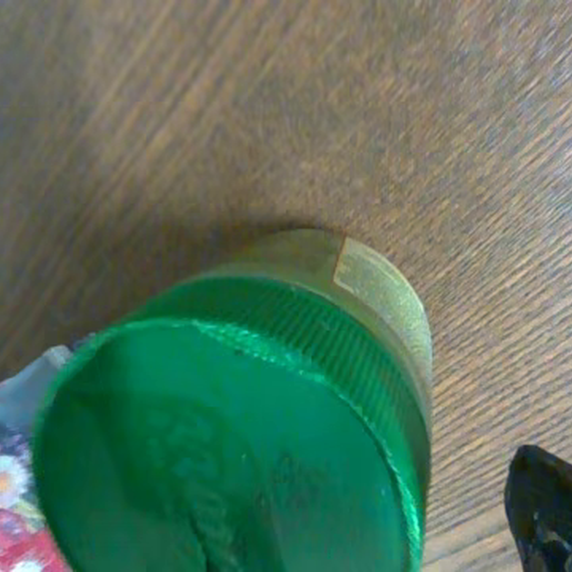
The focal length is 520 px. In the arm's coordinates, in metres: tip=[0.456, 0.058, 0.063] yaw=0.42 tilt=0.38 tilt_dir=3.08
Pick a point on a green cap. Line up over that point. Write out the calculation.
Green cap: pixel (232, 447)
Going straight down, the gripper lands at: (242, 473)
Gap right in the picture ≈ 0.005 m
Gap up in the picture ≈ 0.016 m
Picture right, in the arm's axes = (cos(yaw), sin(yaw)) = (cos(0.42), sin(0.42)) = (0.913, 0.408)
Picture up, in the arm's axes = (-sin(yaw), cos(yaw)) = (-0.408, 0.913)
Move = gap right × picture right + gap up × picture up = 0.005 × (0.913, 0.408) + 0.016 × (-0.408, 0.913) = (-0.002, 0.017) m
Target = tip + move = (0.456, 0.058) + (-0.002, 0.017) = (0.454, 0.075) m
Distance to move = √((-0.002)² + 0.017²) = 0.017 m
Already lined up (within 0.02 m)? 0.017 < 0.02, so yes
